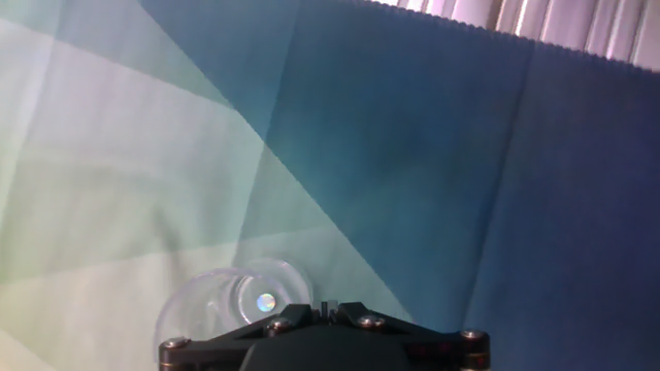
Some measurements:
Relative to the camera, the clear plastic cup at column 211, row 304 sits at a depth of 402 millimeters.
